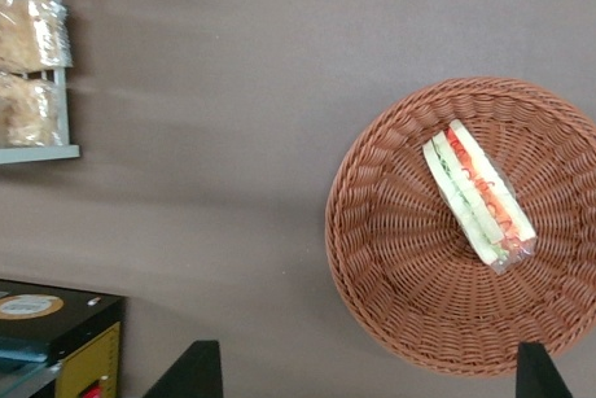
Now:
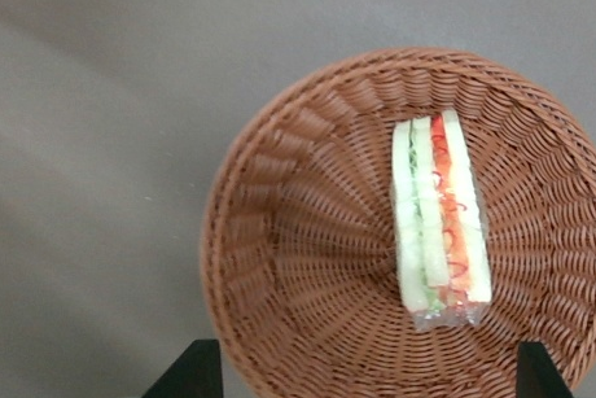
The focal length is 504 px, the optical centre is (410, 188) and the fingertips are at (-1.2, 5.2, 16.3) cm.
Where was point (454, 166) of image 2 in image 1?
[473, 159]
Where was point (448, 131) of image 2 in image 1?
[459, 136]
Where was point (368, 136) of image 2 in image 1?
[408, 162]
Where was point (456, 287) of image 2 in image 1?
[510, 236]
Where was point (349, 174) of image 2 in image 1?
[407, 194]
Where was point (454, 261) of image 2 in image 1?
[501, 221]
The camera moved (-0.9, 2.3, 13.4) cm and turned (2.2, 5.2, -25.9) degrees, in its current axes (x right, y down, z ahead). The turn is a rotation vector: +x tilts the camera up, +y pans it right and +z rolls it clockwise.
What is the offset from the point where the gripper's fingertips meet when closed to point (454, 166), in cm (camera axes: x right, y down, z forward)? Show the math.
Match in image 1: (473, 159)
Lens distortion: small
With the camera's turn undone = (473, 159) rotated by (-2.2, -5.2, 25.9) degrees = (430, 198)
Disparity in y = 198 - 166 = 32 px
Pixels from centre = 198 - 188 = 10 px
Depth = (focal length * move down - pixels from centre * move ahead) / disparity = (504 * 2.3 - 10 * 13.4) / 32 = (1159.2 - 134) / 32 = 1025.2 / 32 = 32.0 cm
Right of the camera = (x - centre x) * depth / focal length = (454 - 410) * 32.0 / 504 = 2.8 cm
Down from the camera = (y - centre y) * depth / focal length = (166 - 188) * 32.0 / 504 = -1.4 cm
From the fingertips = (right, down, depth) - fingertips = (2.8, -1.4, 32.0) - (-1.2, 5.2, 16.3) = (4.0, -6.6, 15.7) cm
Between the fingers? no
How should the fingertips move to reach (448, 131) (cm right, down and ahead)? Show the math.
Match in image 1: (459, 136)
Lens distortion: small
With the camera's turn undone = (459, 136) rotated by (-2.2, -5.2, 25.9) degrees = (428, 171)
Disparity in y = 171 - 131 = 40 px
Pixels from centre = 171 - 188 = -17 px
Depth = (focal length * move down - pixels from centre * move ahead) / disparity = (504 * 2.3 - (-17) * 13.4) / 40 = (1159.2 - (-227.8)) / 40 = 1387 / 40 = 34.7 cm
Right of the camera = (x - centre x) * depth / focal length = (448 - 410) * 34.7 / 504 = 2.6 cm
Down from the camera = (y - centre y) * depth / focal length = (131 - 188) * 34.7 / 504 = -3.9 cm
From the fingertips = (right, down, depth) - fingertips = (2.6, -3.9, 34.7) - (-1.2, 5.2, 16.3) = (3.8, -9.1, 18.4) cm
Between the fingers? no
